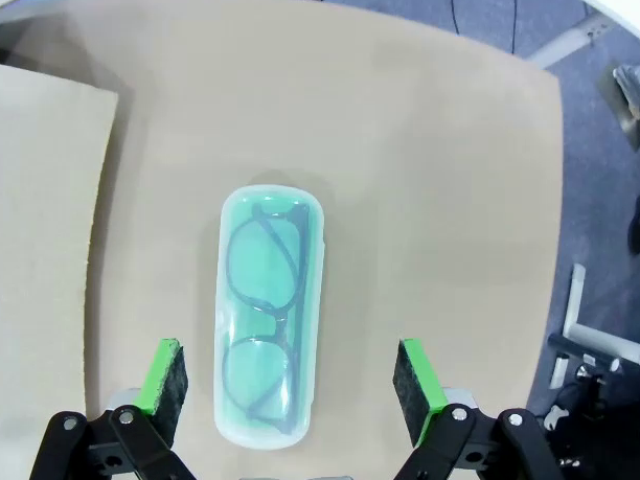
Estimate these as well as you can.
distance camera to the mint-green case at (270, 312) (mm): 219
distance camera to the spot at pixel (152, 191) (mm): 227
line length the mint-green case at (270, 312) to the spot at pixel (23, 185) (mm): 170
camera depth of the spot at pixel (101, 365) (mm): 224
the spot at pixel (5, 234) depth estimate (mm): 164
